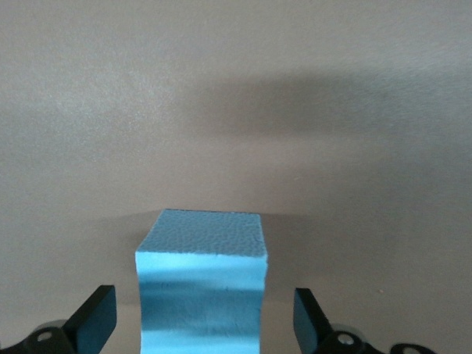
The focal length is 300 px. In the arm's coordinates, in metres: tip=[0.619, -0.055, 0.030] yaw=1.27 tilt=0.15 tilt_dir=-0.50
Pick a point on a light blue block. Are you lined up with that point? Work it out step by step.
Light blue block: pixel (202, 298)
Where the gripper would land: (205, 305)
Error right in the picture ≈ 0.001 m
Error up in the picture ≈ 0.022 m
Picture right, in the arm's axes = (cos(yaw), sin(yaw)) = (cos(1.27), sin(1.27)) = (0.296, 0.955)
Picture up, in the arm's axes = (-sin(yaw), cos(yaw)) = (-0.955, 0.296)
Move = error right × picture right + error up × picture up = 0.001 × (0.296, 0.955) + 0.022 × (-0.955, 0.296) = (-0.021, 0.007) m
New position = tip + move = (0.619, -0.055) + (-0.021, 0.007) = (0.598, -0.048) m
Length of the move = √((-0.021)² + 0.007²) = 0.022 m
Lined up (within 0.02 m)? 0.022 ≥ 0.02, so no
